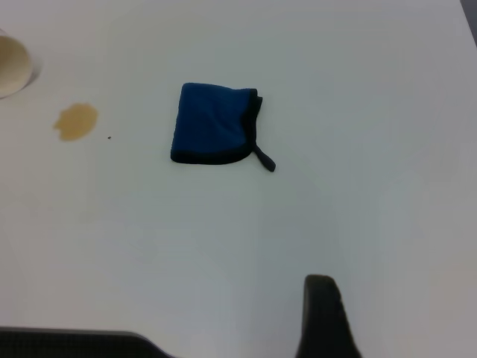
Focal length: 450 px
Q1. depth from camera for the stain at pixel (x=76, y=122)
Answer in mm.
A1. The depth is 602 millimeters.

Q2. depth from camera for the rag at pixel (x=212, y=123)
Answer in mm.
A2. The depth is 586 millimeters.

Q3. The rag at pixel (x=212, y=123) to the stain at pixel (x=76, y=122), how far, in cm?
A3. roughly 18.1 centimeters

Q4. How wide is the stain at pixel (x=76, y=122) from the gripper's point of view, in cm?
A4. About 5.6 centimeters, judging by the image.

